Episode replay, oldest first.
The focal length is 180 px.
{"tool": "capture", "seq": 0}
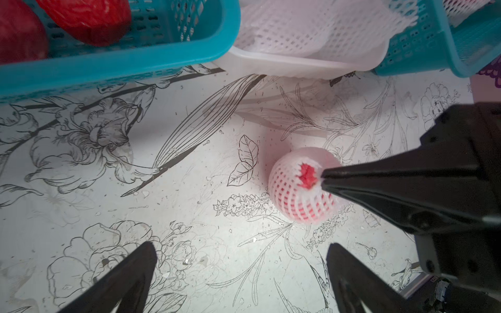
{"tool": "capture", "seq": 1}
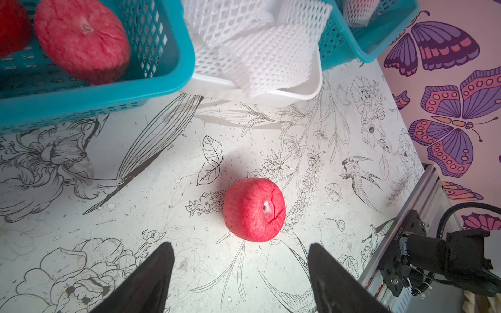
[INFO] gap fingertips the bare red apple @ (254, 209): 90 millimeters
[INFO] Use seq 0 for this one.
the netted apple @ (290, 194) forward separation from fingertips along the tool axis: 79 millimeters
